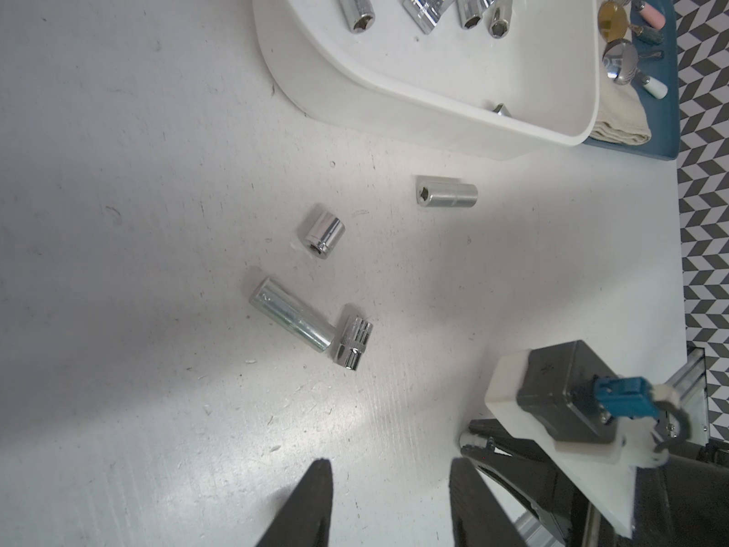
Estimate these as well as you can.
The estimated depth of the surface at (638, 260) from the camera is 42 centimetres.
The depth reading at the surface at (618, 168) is 40 centimetres.
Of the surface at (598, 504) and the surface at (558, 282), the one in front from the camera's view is the surface at (598, 504).
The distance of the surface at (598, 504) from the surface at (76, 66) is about 30 centimetres.
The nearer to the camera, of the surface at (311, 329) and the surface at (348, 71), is the surface at (348, 71).
